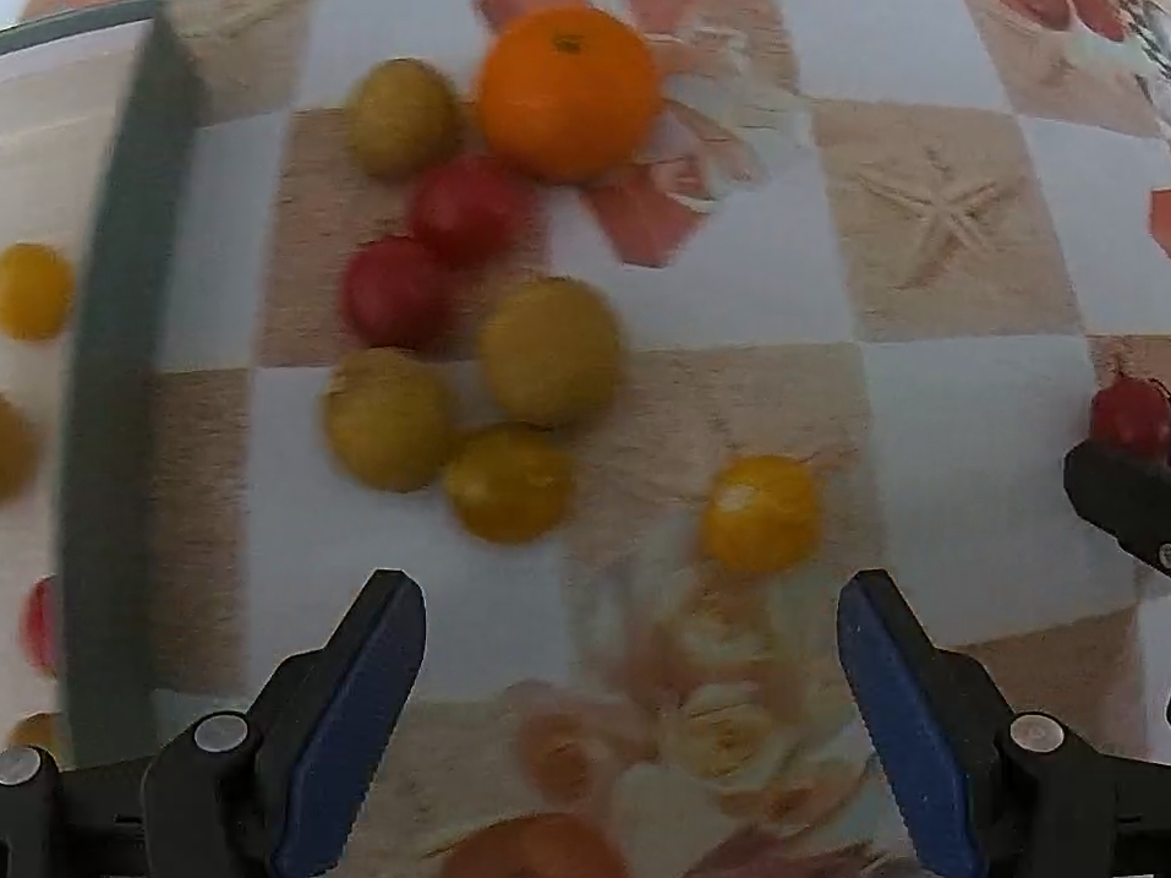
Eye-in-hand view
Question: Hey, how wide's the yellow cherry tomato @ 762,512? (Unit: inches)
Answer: 0.8 inches

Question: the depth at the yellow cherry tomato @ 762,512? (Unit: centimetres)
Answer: 12.6 centimetres

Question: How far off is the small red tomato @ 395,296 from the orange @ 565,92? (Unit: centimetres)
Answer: 5.1 centimetres

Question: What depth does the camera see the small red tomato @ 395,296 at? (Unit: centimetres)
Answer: 13.3 centimetres

